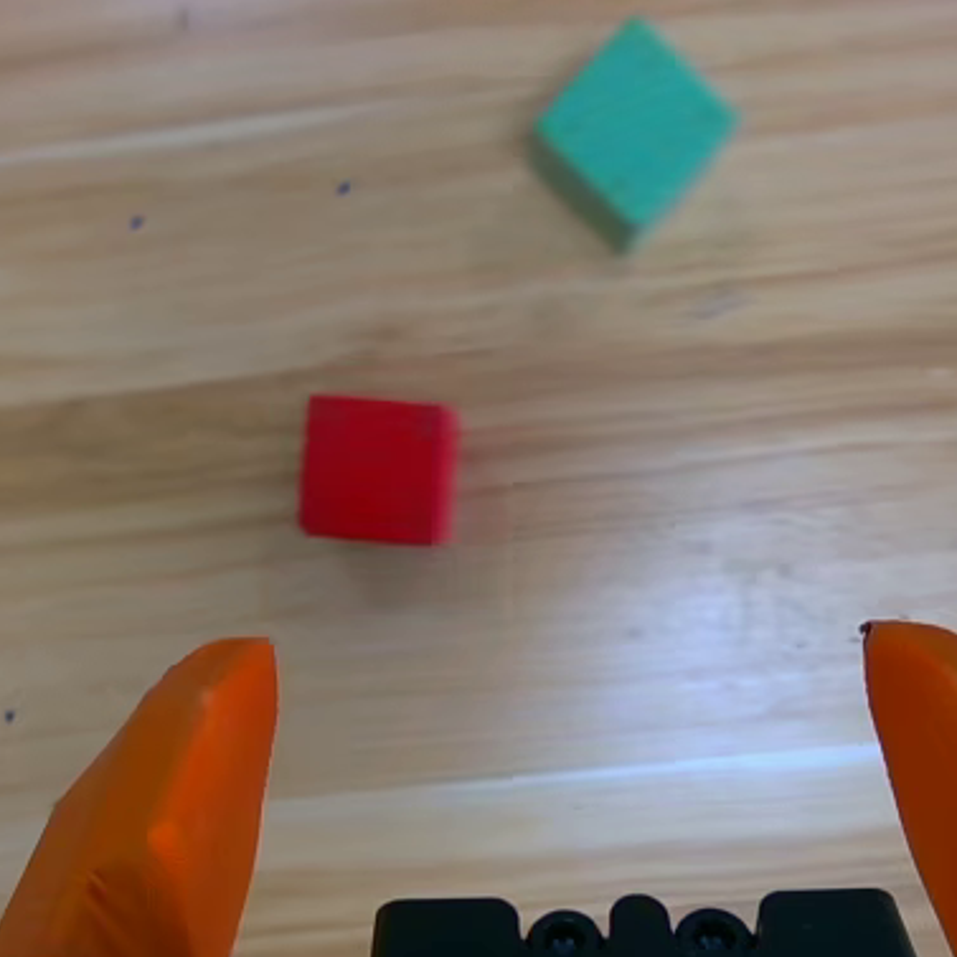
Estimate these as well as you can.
Operator: The red cube @ (379, 458) width? (Unit: millimeters)
Robot: ~43 mm
